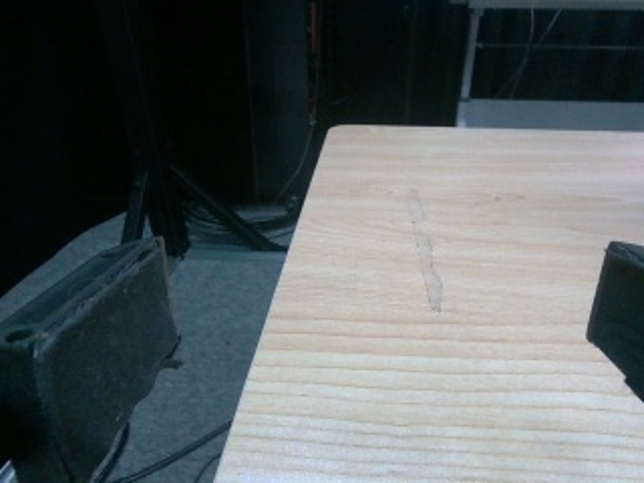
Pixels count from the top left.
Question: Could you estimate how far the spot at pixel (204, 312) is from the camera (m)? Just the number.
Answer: 1.25

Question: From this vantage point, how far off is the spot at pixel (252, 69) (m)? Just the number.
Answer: 1.37

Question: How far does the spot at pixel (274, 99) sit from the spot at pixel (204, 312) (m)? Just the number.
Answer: 0.71

